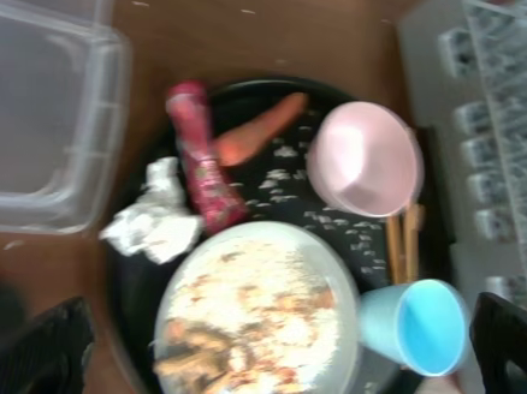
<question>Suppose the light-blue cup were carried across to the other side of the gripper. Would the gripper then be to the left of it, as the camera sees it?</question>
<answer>No</answer>
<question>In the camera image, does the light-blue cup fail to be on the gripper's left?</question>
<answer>Yes</answer>
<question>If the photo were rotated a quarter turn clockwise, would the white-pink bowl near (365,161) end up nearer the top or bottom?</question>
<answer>Bottom</answer>
